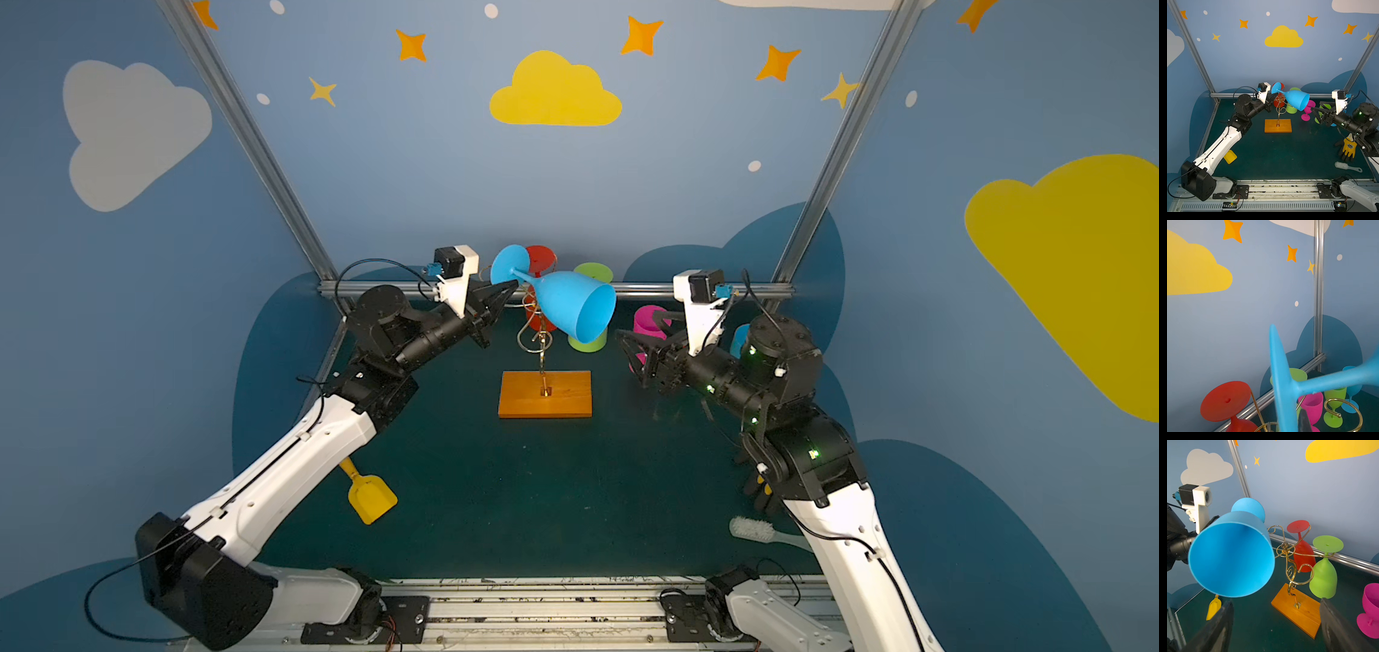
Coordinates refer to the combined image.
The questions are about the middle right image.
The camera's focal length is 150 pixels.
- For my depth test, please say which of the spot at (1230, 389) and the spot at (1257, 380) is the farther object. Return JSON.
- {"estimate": "spot at (1257, 380)"}
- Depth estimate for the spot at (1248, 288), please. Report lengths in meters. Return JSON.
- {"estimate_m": 0.502}
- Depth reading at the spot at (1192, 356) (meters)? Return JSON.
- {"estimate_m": 0.433}
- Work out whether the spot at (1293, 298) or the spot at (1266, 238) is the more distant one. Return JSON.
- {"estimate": "spot at (1293, 298)"}
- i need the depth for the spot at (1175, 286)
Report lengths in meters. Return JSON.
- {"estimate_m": 0.383}
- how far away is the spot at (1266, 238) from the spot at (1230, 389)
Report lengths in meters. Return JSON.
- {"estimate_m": 0.456}
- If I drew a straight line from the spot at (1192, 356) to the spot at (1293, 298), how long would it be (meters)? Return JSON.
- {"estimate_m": 0.425}
